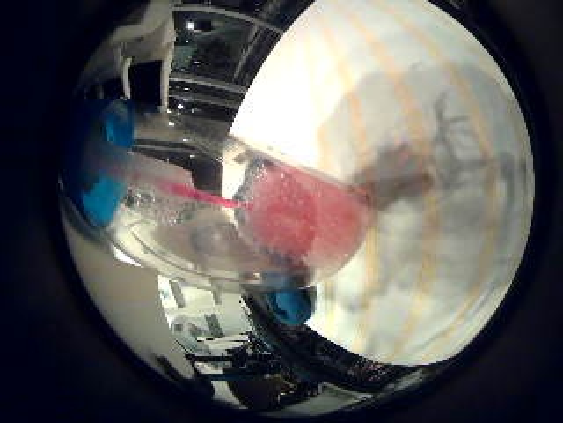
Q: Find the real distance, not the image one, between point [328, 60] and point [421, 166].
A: 24.9 cm.
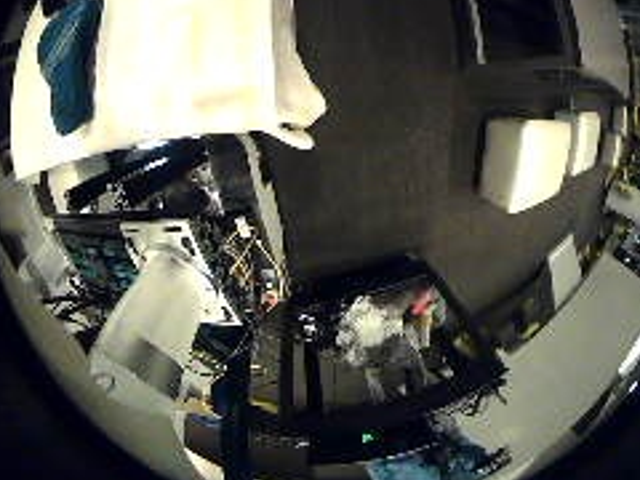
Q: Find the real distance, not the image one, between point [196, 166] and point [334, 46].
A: 71.5 cm.
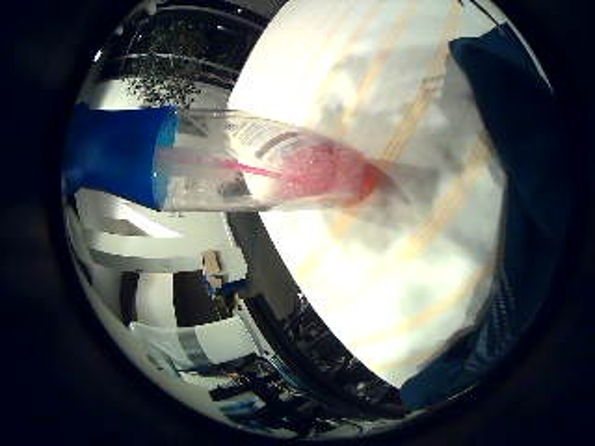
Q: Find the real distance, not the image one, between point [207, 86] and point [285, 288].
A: 335.9 cm.
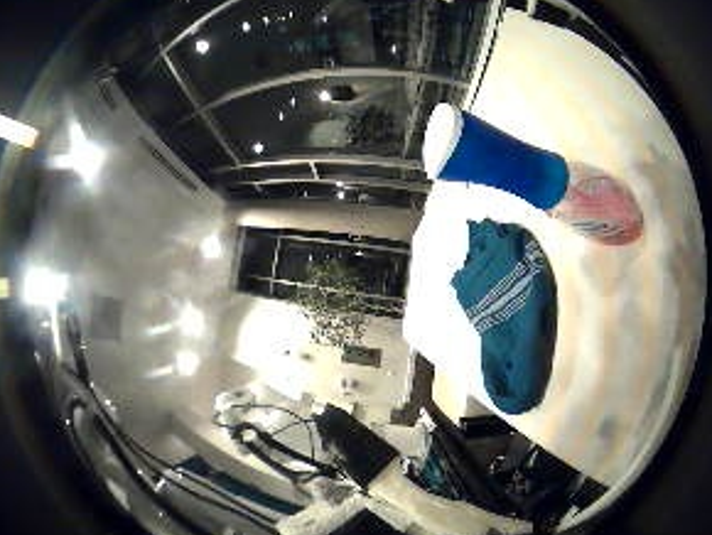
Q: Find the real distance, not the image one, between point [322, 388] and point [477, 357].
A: 345.4 cm.
